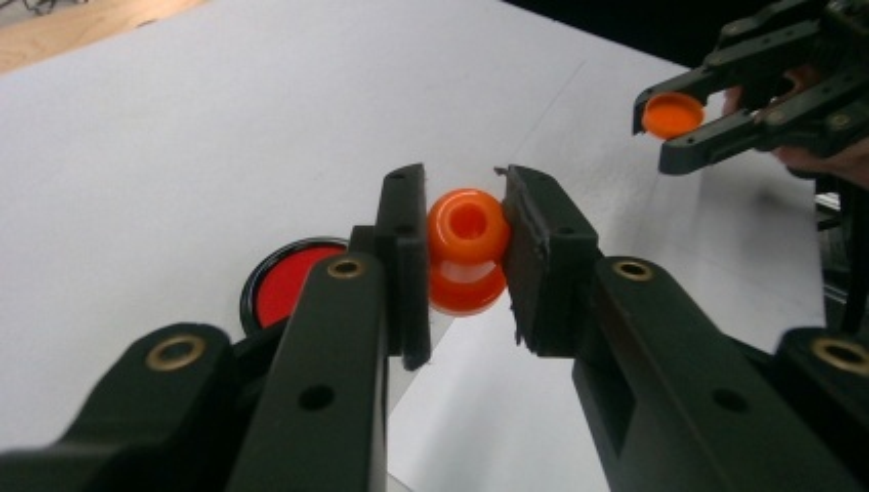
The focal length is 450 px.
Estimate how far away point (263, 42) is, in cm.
34.6
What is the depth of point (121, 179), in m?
0.237
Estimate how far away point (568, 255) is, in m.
0.079
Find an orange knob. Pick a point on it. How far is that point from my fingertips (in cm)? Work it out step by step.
Where the fingertips would meet: pixel (454, 226), depth ~ 10.8 cm
Orange knob: pixel (468, 230), depth ~ 10.6 cm
Ahead = object depth - fingertip depth = 10.6 - 10.8 = -0.2 cm
Right of the fingertips ~ 0.3 cm
Down from the fingertips ~ 0.1 cm
Total distance = sqrt(ahead**2 + right**2 + down**2) = sqrt((-0.2)**2 + 0.3**2 + 0.1**2) = 0.4 cm
